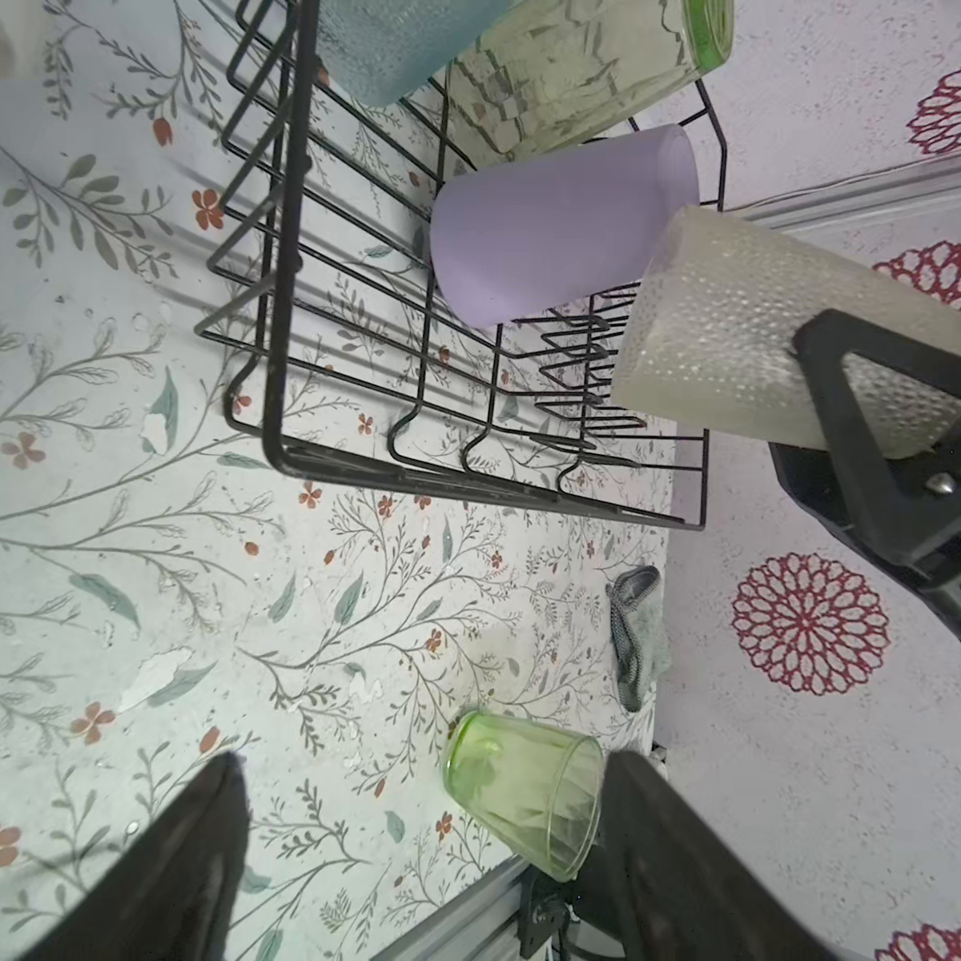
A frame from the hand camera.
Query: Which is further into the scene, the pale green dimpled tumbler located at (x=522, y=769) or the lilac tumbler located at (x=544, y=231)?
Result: The pale green dimpled tumbler sits farther back.
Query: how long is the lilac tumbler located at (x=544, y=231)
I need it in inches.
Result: Around 5.6 inches long.
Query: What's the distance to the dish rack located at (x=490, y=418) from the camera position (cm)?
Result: Approximately 41.0 centimeters.
